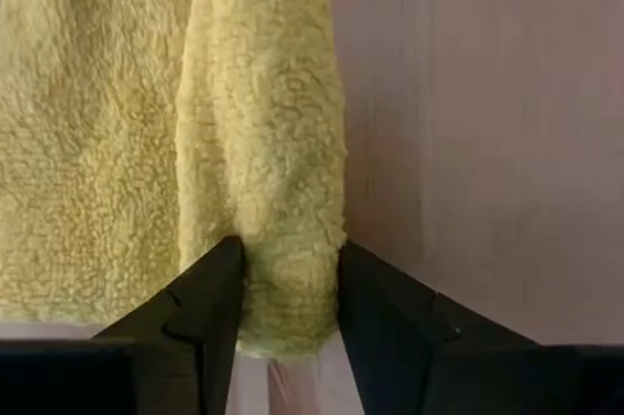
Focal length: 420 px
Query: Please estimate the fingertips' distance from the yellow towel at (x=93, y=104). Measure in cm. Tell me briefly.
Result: About 7 centimetres.
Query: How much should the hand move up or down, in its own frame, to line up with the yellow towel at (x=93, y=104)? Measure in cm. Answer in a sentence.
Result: Move the gripper 4 centimetres up.
